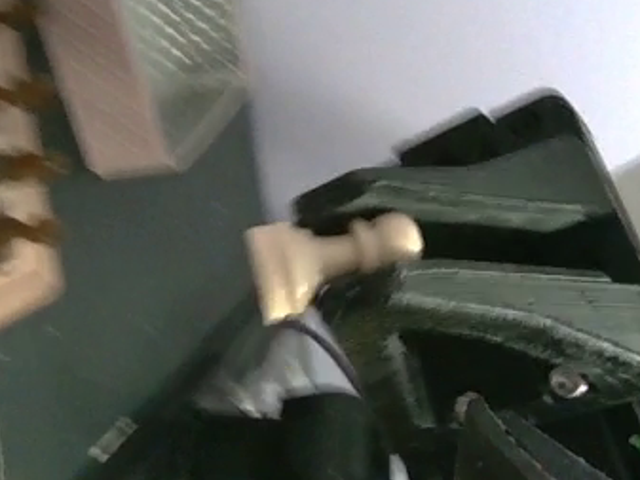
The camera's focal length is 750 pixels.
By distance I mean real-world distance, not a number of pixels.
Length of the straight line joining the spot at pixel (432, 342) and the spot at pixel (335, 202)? It's about 6 centimetres.
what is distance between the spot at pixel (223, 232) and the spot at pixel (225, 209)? About 2 centimetres apart.
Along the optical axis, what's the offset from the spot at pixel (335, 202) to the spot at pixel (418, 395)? 4 centimetres more distance.
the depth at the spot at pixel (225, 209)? That's 64 centimetres.
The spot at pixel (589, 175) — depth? It's about 17 centimetres away.
